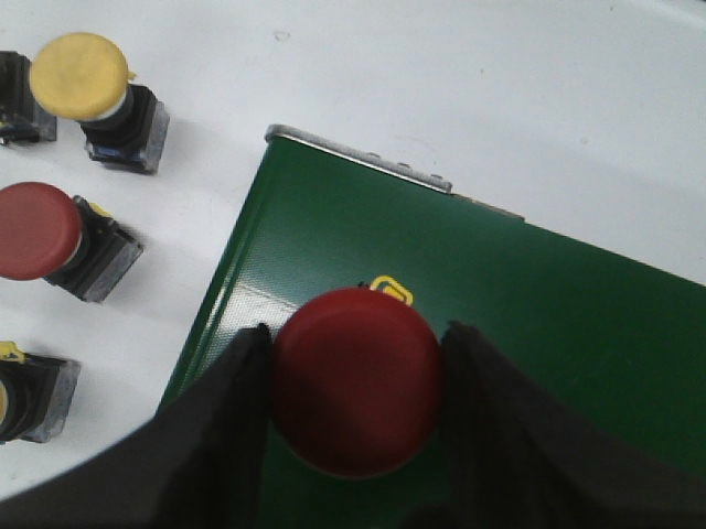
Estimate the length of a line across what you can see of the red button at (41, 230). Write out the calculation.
True size ≈ 3.5 cm
Opposite edges: (41, 183), (41, 277)
Size in pixels = 277 - 183 = 94 px
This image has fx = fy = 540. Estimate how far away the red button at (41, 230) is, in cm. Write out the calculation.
Distance from the camera = focal length · true size / size in pixels = 540 · 3.5 / 94 = 20.1 cm
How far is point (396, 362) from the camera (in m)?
0.116
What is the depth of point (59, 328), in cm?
26.5
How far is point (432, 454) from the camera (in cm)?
20.1
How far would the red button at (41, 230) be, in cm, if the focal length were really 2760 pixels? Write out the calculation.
Distance from the camera = focal length · true size / size in pixels = 2760 · 3.5 / 94 = 102.8 cm
